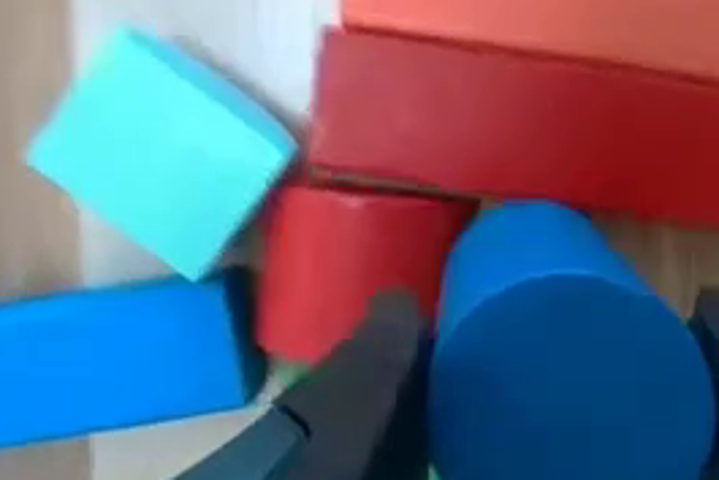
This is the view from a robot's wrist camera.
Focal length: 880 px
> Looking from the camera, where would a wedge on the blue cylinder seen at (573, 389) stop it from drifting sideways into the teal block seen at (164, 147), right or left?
left
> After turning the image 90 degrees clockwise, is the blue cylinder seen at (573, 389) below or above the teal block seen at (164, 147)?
below
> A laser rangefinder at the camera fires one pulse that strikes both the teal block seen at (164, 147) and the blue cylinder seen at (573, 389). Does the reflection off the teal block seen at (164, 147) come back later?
yes
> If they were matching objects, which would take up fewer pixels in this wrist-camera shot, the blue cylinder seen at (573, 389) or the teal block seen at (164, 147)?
the teal block
